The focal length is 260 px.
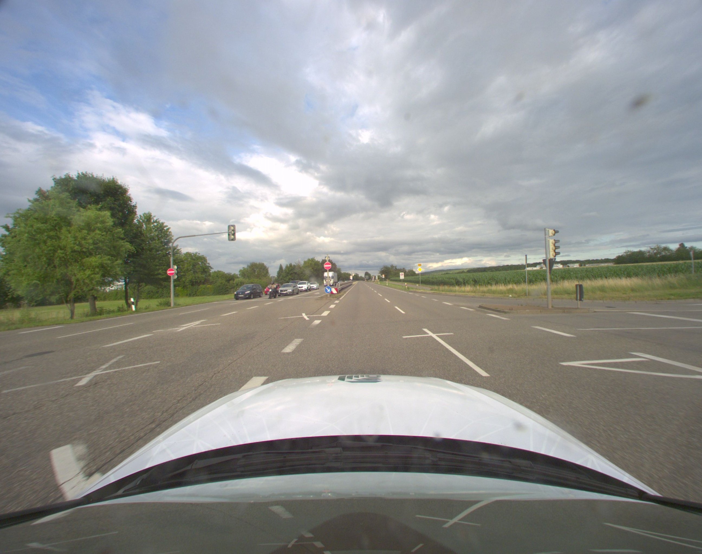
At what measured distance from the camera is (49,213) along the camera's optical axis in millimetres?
17449

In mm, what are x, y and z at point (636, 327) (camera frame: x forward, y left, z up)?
(7970, -8504, -1559)

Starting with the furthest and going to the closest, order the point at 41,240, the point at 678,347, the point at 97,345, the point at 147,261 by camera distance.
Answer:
the point at 147,261 → the point at 41,240 → the point at 97,345 → the point at 678,347

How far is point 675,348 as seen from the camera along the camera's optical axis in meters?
5.64

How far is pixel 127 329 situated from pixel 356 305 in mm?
10559

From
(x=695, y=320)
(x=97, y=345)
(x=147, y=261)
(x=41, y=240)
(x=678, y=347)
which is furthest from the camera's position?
(x=147, y=261)

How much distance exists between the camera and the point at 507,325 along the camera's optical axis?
8.64 meters

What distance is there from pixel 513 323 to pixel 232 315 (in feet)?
39.6

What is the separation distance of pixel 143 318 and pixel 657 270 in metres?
45.7

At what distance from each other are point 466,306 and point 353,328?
373 inches

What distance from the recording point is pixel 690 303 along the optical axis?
47.6 feet

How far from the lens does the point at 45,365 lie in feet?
18.1

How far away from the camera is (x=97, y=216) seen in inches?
764

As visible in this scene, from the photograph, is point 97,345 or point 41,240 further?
point 41,240

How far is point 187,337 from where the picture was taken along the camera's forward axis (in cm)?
779

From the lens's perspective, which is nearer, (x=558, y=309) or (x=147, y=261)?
(x=558, y=309)

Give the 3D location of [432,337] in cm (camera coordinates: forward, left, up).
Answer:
(689, -201, -161)

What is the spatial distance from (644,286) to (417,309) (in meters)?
19.2

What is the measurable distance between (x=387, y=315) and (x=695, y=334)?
8790 millimetres

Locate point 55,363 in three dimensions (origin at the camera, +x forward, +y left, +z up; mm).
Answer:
(5525, 6310, -1837)

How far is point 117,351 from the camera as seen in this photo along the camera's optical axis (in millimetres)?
6392

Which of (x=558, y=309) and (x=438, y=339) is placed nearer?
(x=438, y=339)

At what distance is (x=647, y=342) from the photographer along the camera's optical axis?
242 inches
